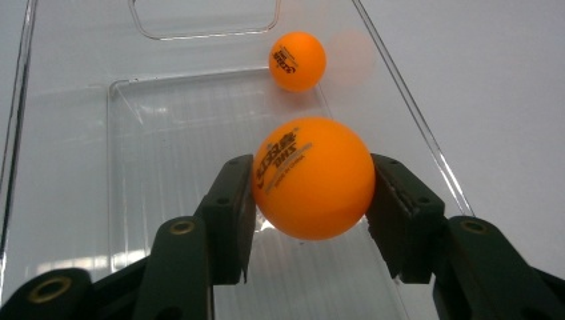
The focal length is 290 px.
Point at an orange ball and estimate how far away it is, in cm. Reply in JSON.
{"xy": [312, 176], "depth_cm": 7.2}
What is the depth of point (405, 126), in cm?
22.7
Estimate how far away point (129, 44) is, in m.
0.22
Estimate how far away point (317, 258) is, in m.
0.17
